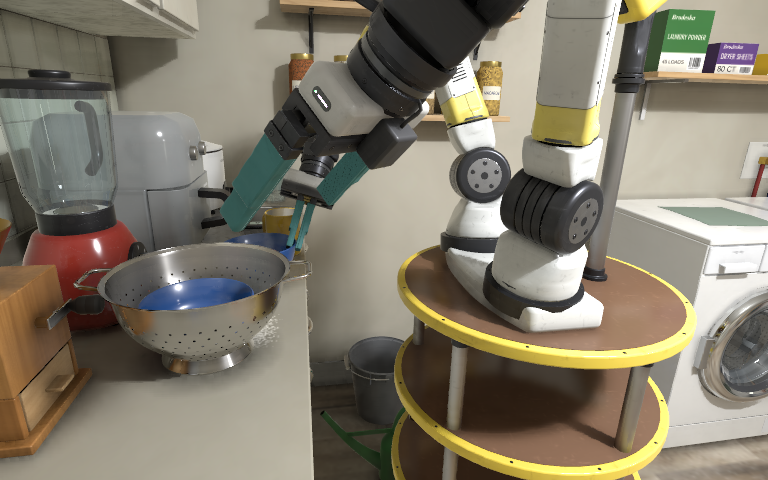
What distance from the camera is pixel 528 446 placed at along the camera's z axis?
0.795 meters

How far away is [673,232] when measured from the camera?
1.566 m

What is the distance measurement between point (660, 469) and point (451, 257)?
4.379 ft

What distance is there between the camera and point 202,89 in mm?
1574

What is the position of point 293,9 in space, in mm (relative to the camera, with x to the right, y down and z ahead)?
(-303, -772, 1489)

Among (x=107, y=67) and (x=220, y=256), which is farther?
(x=107, y=67)

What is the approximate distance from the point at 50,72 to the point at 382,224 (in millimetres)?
1327

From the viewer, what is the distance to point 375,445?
66.44 inches

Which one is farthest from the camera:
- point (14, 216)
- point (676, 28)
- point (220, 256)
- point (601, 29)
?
point (676, 28)

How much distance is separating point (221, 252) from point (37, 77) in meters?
0.341

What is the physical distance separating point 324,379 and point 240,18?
1.493m

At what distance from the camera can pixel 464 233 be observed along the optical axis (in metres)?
0.973

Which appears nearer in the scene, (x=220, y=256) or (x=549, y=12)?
(x=549, y=12)

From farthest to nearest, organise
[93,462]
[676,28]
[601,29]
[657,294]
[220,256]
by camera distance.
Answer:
[676,28] → [657,294] → [220,256] → [601,29] → [93,462]

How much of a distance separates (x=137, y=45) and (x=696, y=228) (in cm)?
201.1

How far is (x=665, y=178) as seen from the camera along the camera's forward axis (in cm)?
202.6

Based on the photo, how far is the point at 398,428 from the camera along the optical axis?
1.156m

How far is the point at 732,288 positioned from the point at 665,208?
0.433 meters

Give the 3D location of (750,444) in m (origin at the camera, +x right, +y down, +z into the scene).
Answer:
(1.432, 0.799, 1.739)

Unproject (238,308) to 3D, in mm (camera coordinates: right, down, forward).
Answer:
(-175, 82, 535)

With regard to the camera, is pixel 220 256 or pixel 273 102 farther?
pixel 273 102

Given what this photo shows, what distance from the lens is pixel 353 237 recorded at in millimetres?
1845

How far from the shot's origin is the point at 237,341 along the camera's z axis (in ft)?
1.862
